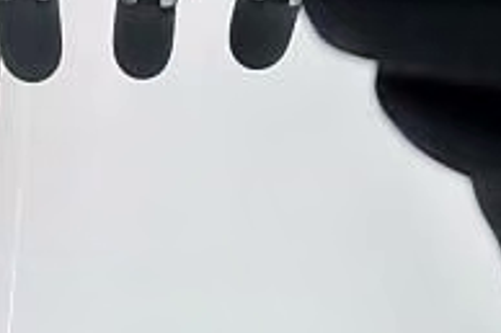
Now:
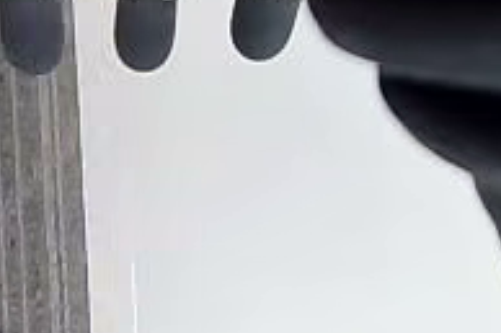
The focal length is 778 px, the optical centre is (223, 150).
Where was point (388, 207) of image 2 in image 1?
[231, 263]
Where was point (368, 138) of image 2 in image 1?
[220, 186]
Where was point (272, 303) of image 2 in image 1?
out of view
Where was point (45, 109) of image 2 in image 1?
out of view
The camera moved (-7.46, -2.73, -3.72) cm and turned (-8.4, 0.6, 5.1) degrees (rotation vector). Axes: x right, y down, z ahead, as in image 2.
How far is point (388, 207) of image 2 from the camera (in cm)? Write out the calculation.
Match in image 1: (231, 263)
Lens distortion: small
Without the rotation = (231, 263) rotated by (8.4, -0.6, -5.1) degrees = (228, 148)
Shift in x = 228 - 388 = -160 px
Pixels from centre = 228 - 223 = 5 px
Depth = (focal length * move right - pixels from centre * move ahead) / shift = (778 * (-7.46) - 5 * (-3.72)) / (-160) = (-5803.88 - (-18.6)) / (-160) = -5785.28 / (-160) = 36.2 cm
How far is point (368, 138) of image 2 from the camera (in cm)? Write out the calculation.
Match in image 1: (220, 186)
Lens distortion: small
Without the rotation = (220, 186) rotated by (8.4, -0.6, -5.1) degrees = (210, 72)
Shift in x = 210 - 368 = -158 px
Pixels from centre = 210 - 223 = -13 px
Depth = (focal length * move right - pixels from centre * move ahead) / shift = (778 * (-7.46) - (-13) * (-3.72)) / (-158) = (-5803.88 - 48.36) / (-158) = -5852.24 / (-158) = 37.0 cm
